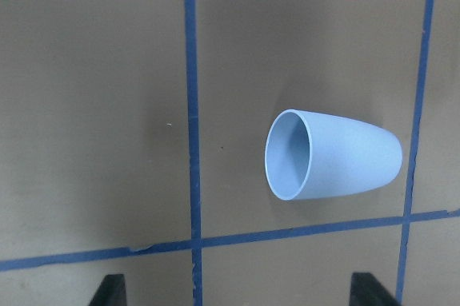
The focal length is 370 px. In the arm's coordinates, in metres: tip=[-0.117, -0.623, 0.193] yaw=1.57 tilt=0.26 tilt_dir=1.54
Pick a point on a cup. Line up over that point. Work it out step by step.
Cup: at (320, 155)
Where the gripper would land: (172, 188)
Gap right in the image ≈ 0.110 m
Gap up in the image ≈ 0.035 m
Image right, in the arm's axes = (cos(yaw), sin(yaw)) = (cos(1.57), sin(1.57)) = (0.001, 1.000)
Image up, in the arm's axes = (-sin(yaw), cos(yaw)) = (-1.000, 0.001)
Move = gap right × image right + gap up × image up = 0.110 × (0.001, 1.000) + 0.035 × (-1.000, 0.001) = (-0.035, 0.110) m
New position = tip + move = (-0.117, -0.623) + (-0.035, 0.110) = (-0.152, -0.513) m
Length of the move = √((-0.035)² + 0.110²) = 0.115 m
Lined up before moving (within 0.02 m)? 0.115 ≥ 0.02, so no
